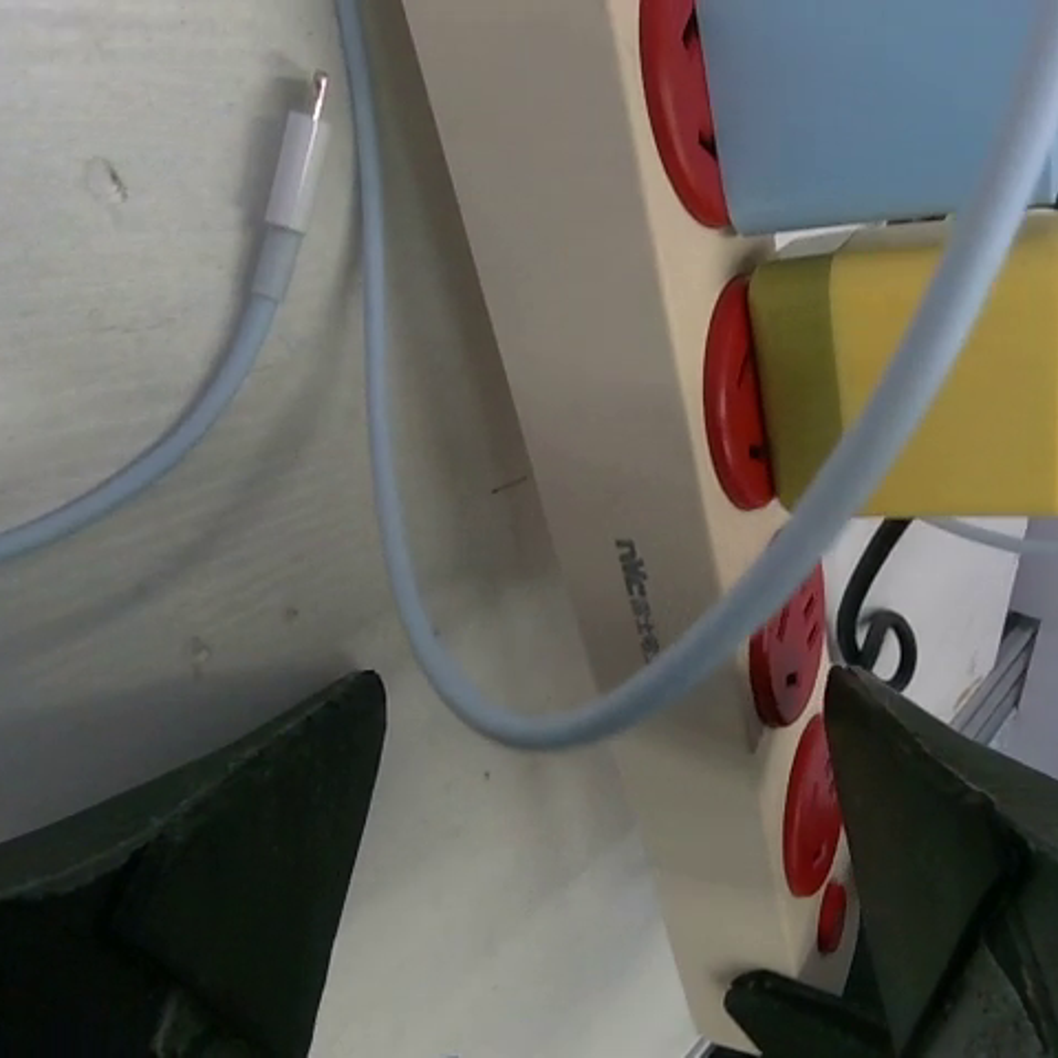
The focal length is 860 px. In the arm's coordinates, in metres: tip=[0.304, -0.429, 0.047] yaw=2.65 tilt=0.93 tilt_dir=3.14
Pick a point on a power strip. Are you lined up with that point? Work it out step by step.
Power strip: pixel (563, 309)
Spot straight below the gripper: (606, 677)
Gap right in the image: about -0.009 m
Gap up in the image: about 0.064 m
Image right, in the arm's axes = (cos(yaw), sin(yaw)) = (cos(2.65), sin(2.65)) = (-0.882, 0.472)
Image up, in the arm's axes = (-sin(yaw), cos(yaw)) = (-0.472, -0.882)
Move = gap right * image right + gap up * image up = -0.009 * (-0.882, 0.472) + 0.064 * (-0.472, -0.882) = (-0.022, -0.061) m
New position = tip + move = (0.304, -0.429) + (-0.022, -0.061) = (0.282, -0.490) m
Length of the move = sqrt((-0.022)^2 + (-0.061)^2) = 0.065 m
Lined up (within 0.02 m)? 0.065 >= 0.02, so no
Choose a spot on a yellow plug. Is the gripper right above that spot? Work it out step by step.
Yellow plug: pixel (1010, 389)
Spot straight below the gripper: (606, 677)
Gap right in the image: about 0.025 m
Gap up in the image: about 0.055 m
Image right, in the arm's axes = (cos(yaw), sin(yaw)) = (cos(2.65), sin(2.65)) = (-0.882, 0.472)
Image up, in the arm's axes = (-sin(yaw), cos(yaw)) = (-0.472, -0.882)
Move = gap right * image right + gap up * image up = 0.025 * (-0.882, 0.472) + 0.055 * (-0.472, -0.882) = (-0.048, -0.037) m
New position = tip + move = (0.304, -0.429) + (-0.048, -0.037) = (0.256, -0.466) m
Length of the move = sqrt((-0.048)^2 + (-0.037)^2) = 0.061 m
Lined up (within 0.02 m)? 0.061 >= 0.02, so no
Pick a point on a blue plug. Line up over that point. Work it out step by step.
Blue plug: pixel (882, 100)
Spot straight below the gripper: (606, 677)
Gap right in the image: about 0.015 m
Gap up in the image: about 0.089 m
Image right, in the arm's axes = (cos(yaw), sin(yaw)) = (cos(2.65), sin(2.65)) = (-0.882, 0.472)
Image up, in the arm's axes = (-sin(yaw), cos(yaw)) = (-0.472, -0.882)
Move = gap right * image right + gap up * image up = 0.015 * (-0.882, 0.472) + 0.089 * (-0.472, -0.882) = (-0.055, -0.071) m
New position = tip + move = (0.304, -0.429) + (-0.055, -0.071) = (0.249, -0.500) m
Length of the move = sqrt((-0.055)^2 + (-0.071)^2) = 0.090 m
Already lined up (within 0.02 m)? 0.090 >= 0.02, so no
